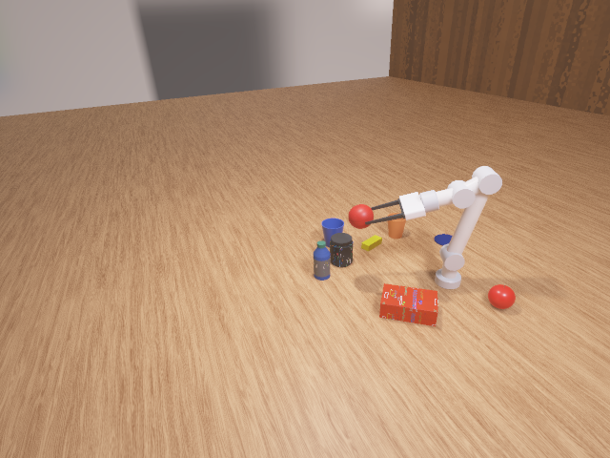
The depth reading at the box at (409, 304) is 111.7 centimetres.
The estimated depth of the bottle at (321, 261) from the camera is 129.4 centimetres.
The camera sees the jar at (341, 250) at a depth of 135.5 centimetres.
